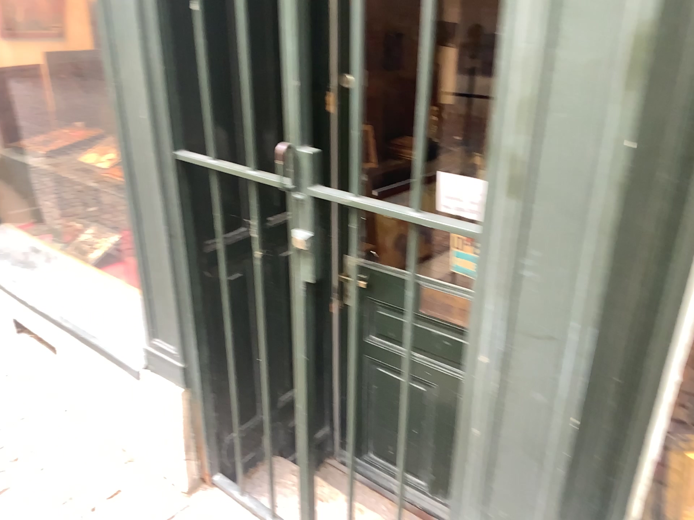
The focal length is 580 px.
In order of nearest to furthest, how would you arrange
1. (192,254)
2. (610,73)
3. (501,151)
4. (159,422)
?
(610,73) → (501,151) → (192,254) → (159,422)

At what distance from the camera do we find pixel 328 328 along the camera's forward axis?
7.16 ft

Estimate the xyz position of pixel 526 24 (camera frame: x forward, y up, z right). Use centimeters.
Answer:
(79, 32, 25)

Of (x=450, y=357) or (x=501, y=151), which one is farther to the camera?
(x=450, y=357)

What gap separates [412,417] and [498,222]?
4.51 ft

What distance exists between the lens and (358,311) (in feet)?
6.91

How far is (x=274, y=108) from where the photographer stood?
45.4 inches

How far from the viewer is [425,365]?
6.46 feet

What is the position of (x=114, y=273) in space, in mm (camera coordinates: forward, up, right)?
(2428, -56, -956)

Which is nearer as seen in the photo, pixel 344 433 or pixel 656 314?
pixel 656 314

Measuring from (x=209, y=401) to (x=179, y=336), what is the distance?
1.08 feet

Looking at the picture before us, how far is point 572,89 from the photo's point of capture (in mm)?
770

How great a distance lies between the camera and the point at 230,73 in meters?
1.33

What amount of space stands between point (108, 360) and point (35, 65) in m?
1.68

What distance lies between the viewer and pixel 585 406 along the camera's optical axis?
957 millimetres

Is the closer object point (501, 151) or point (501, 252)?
point (501, 151)

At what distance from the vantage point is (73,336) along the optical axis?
6.53 ft

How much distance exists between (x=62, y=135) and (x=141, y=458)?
164 cm

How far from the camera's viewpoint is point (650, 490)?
46.0 inches

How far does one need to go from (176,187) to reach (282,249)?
0.52 m

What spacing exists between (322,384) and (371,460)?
14.2 inches

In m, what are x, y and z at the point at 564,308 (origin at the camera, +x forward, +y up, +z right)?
(0.88, -0.07, 0.34)

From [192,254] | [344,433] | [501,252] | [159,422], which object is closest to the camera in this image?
[501,252]
